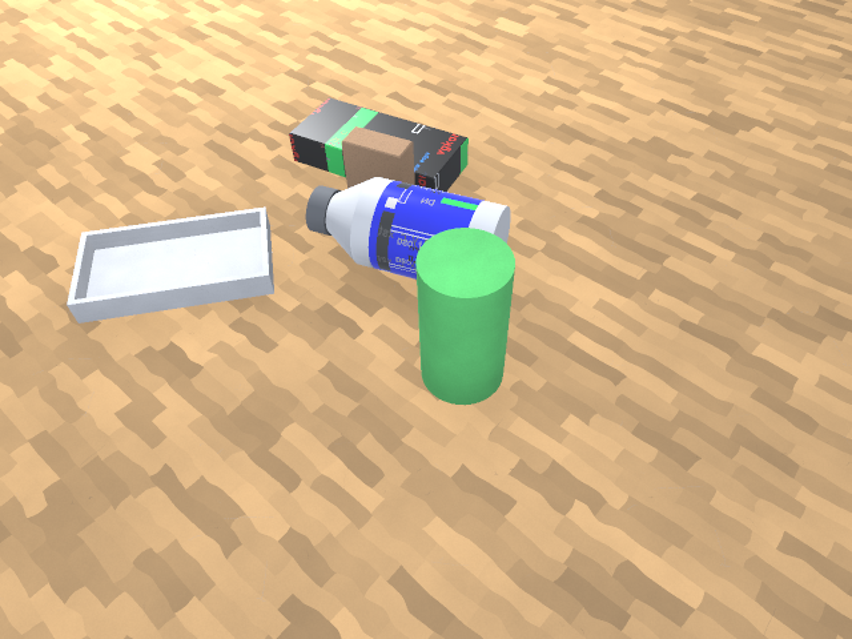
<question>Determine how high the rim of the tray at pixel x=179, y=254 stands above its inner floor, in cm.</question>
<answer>1.3 cm.</answer>
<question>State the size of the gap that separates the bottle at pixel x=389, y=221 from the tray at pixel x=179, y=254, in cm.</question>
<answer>2.8 cm.</answer>
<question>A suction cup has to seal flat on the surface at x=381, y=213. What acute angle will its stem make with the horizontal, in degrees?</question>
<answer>57°.</answer>
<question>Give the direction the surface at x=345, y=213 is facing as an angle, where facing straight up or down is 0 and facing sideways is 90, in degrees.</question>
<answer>52°.</answer>
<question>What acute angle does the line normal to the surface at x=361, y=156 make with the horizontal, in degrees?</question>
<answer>0°.</answer>
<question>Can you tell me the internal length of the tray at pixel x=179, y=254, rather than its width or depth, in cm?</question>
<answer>11.3 cm.</answer>
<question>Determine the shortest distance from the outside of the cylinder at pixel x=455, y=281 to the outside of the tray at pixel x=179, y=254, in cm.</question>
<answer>10.9 cm.</answer>
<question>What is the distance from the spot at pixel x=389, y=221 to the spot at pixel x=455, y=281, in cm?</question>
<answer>10.0 cm.</answer>
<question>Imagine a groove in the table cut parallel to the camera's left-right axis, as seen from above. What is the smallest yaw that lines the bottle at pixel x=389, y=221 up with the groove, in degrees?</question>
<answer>21°.</answer>
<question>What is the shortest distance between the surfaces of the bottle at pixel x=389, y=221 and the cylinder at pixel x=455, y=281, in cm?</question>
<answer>1.9 cm.</answer>
